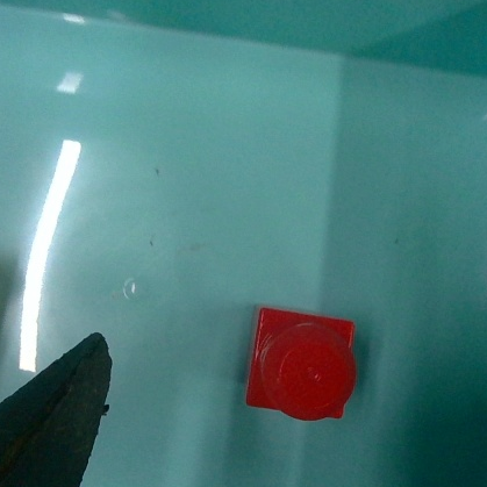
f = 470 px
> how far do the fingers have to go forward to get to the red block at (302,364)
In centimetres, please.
roughly 2.2cm
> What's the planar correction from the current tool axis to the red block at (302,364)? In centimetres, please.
right 0.4cm and down 2.5cm
